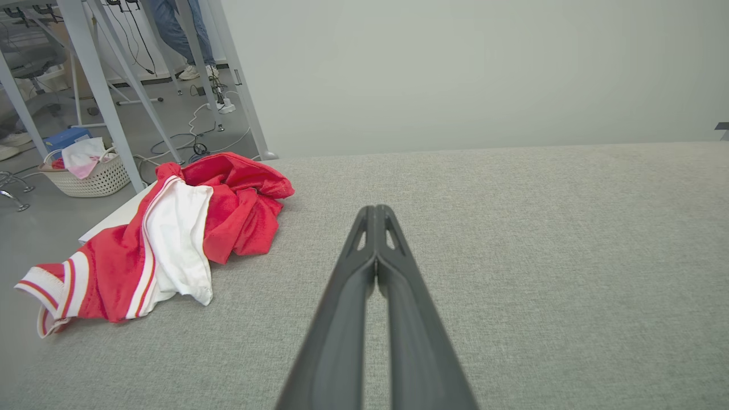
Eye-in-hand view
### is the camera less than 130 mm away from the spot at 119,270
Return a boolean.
False

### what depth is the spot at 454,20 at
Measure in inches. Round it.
Around 21 in

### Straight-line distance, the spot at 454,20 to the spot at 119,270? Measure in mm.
Around 646 mm

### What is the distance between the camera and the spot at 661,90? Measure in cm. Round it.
Around 58 cm

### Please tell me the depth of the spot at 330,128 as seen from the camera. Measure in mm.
Around 697 mm

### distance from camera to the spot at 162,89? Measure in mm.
Around 2295 mm

